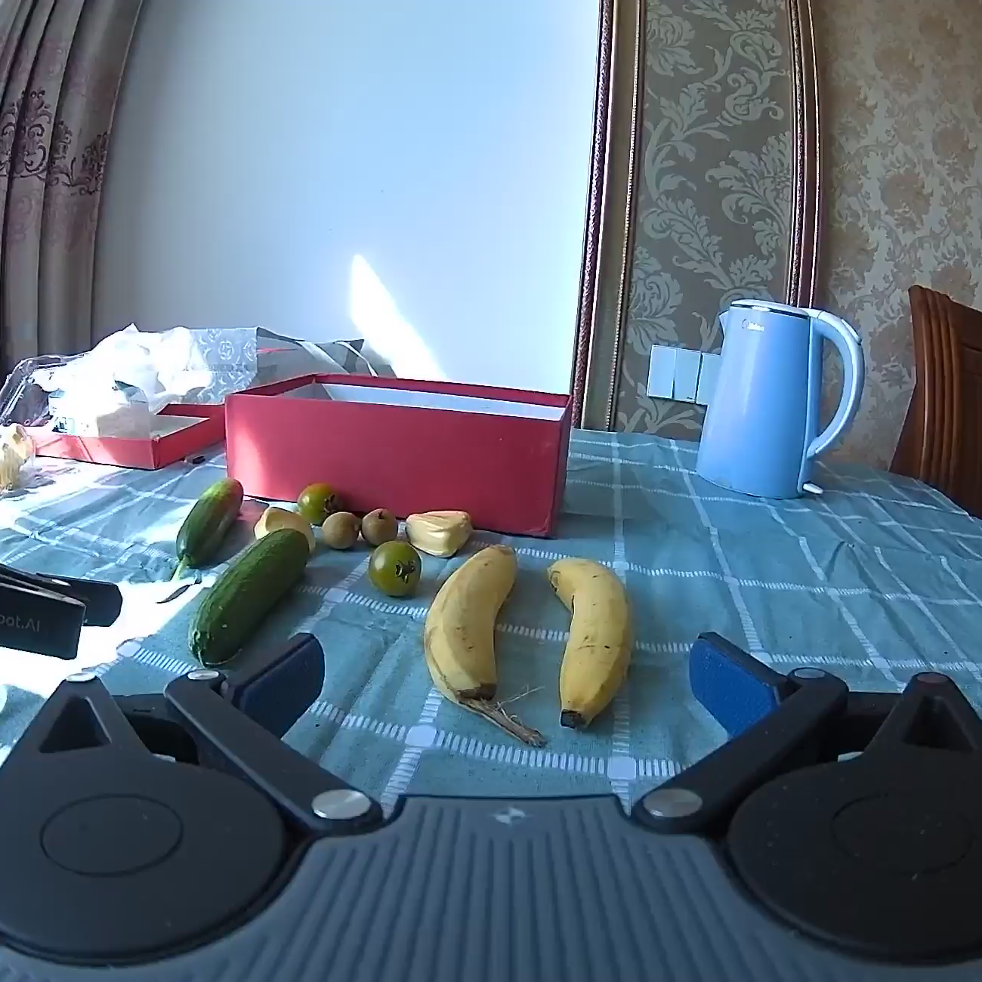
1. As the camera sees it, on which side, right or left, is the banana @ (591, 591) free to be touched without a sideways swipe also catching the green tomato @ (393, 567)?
Right
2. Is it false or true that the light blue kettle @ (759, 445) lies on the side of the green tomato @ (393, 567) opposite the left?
True
